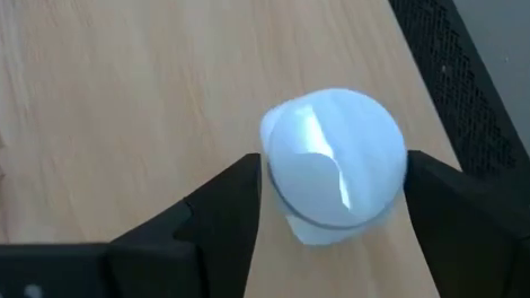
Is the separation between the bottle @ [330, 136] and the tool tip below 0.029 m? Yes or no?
yes

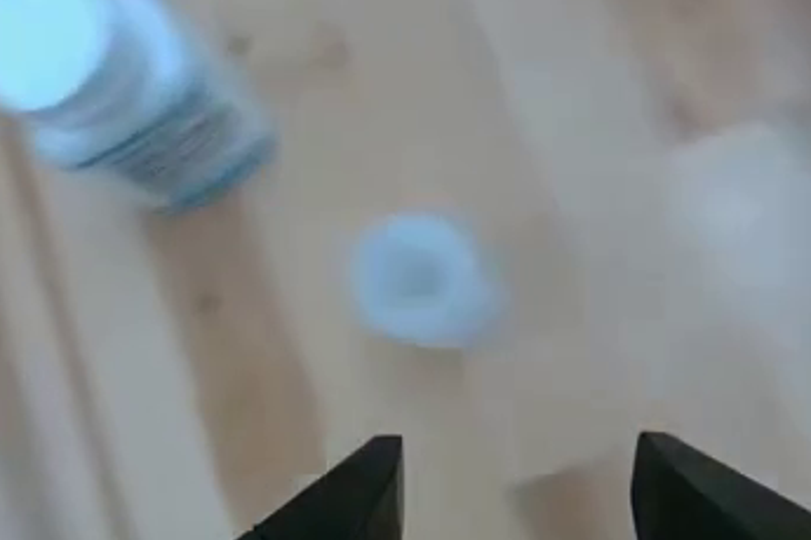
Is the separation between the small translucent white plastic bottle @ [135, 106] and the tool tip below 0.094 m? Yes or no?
no

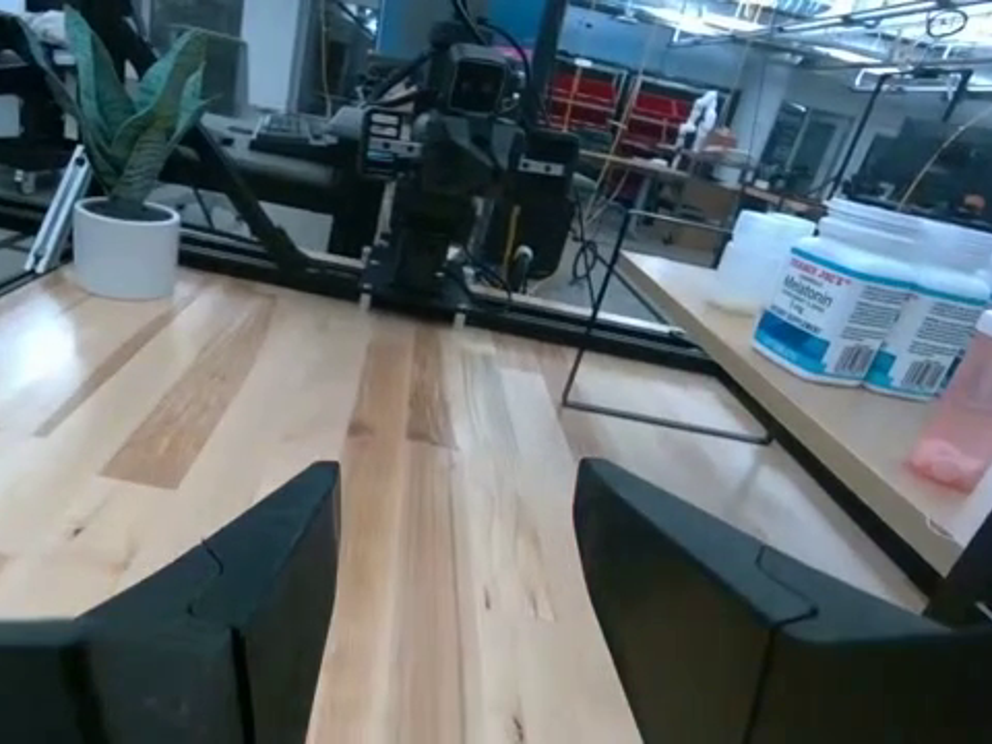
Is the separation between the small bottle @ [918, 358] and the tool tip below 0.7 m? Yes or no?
yes

